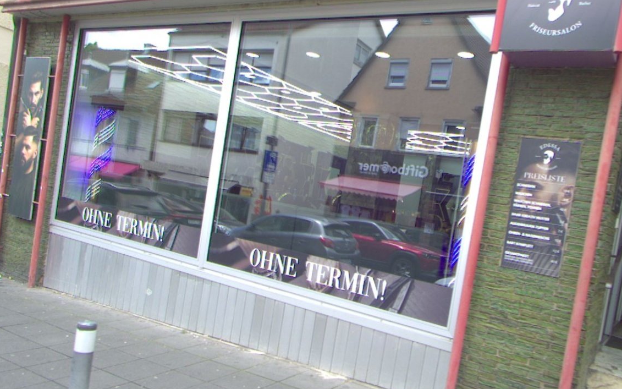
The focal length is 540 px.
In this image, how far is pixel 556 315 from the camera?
12.1ft

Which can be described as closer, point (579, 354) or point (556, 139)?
point (579, 354)

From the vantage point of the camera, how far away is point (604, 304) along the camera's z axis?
13.2 ft

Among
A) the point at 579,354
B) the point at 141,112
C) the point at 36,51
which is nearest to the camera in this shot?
the point at 579,354

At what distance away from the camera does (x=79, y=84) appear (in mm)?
7617

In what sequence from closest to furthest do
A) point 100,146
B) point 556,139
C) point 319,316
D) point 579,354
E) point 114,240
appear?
point 579,354 < point 556,139 < point 319,316 < point 114,240 < point 100,146

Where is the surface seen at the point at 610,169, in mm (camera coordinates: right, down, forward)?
(2004, -164, 3508)

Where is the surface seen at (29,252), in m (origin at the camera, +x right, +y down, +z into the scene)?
(-3.83, 0.79, 7.70)

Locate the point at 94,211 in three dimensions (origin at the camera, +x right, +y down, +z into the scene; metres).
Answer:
(-2.66, 0.21, 6.97)

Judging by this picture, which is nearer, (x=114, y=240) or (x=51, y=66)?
(x=114, y=240)

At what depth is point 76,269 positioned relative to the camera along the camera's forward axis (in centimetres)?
708

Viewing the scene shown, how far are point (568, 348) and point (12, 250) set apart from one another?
24.4ft

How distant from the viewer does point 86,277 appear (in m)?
6.92

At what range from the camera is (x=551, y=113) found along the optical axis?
3872 millimetres

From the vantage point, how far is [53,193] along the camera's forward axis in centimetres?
747

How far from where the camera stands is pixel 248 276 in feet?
17.8

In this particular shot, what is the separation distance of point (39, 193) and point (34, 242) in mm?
622

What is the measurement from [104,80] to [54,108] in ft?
2.61

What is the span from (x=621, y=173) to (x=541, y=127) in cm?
63

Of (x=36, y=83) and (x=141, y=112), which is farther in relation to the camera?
(x=141, y=112)

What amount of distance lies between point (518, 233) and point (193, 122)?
7.71 metres

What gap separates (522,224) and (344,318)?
5.63ft

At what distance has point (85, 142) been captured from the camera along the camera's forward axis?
774cm
